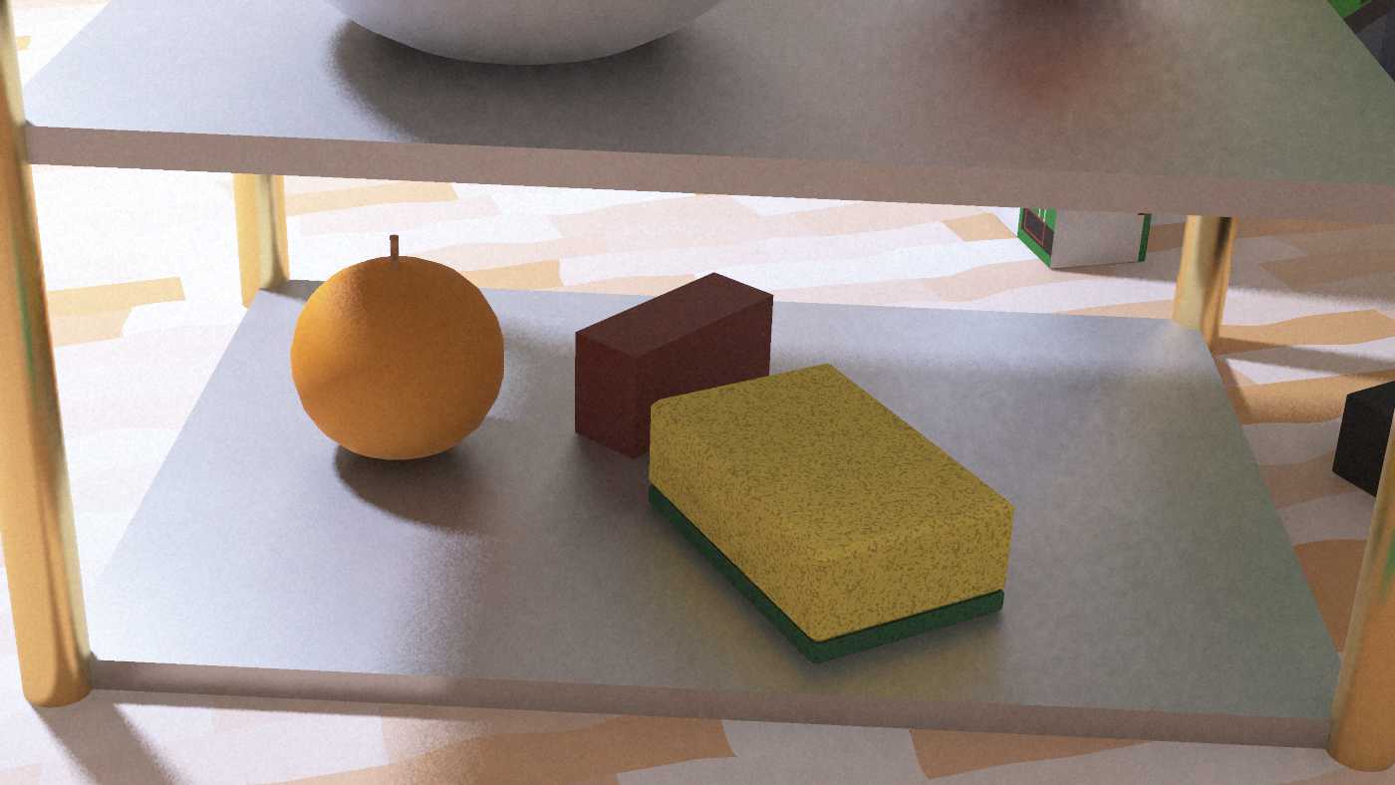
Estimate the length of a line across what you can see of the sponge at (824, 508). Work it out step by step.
Actual size ≈ 6.8 cm
Opposite edges: (741, 593), (907, 424)
Apparent size = √((907 - 741)² + (593 - 424)²) = 237 px
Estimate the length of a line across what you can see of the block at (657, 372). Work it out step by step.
Actual size ≈ 7.0 cm
Opposite edges: (575, 408), (771, 323)
Apparent size = √((771 - 575)² + (408 - 323)²) = 214 px
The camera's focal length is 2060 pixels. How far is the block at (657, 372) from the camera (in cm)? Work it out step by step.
Depth = focal length · actual size / apparent size = 2060 · 7.0 / 214 = 67.4 cm
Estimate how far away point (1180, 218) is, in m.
0.837
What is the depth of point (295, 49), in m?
0.511
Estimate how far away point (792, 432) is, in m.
0.571
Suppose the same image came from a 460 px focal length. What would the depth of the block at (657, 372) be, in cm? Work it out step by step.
Depth = focal length · actual size / apparent size = 460 · 7.0 / 214 = 15.0 cm
